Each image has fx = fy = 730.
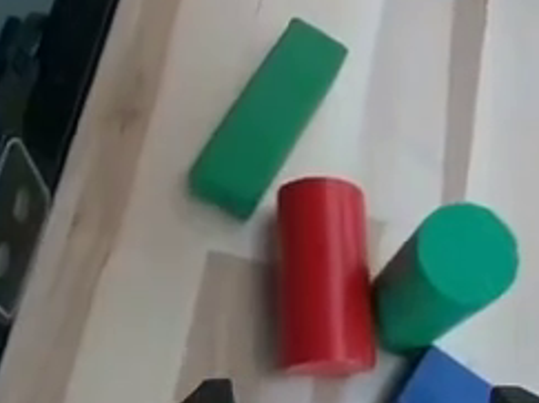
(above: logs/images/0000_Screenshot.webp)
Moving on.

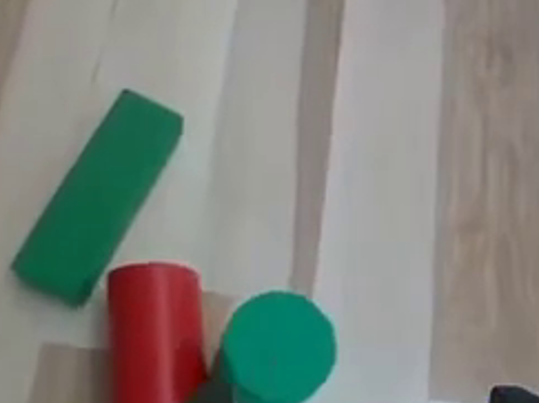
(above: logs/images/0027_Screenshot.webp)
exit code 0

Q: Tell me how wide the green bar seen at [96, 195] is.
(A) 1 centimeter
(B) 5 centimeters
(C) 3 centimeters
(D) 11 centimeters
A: C
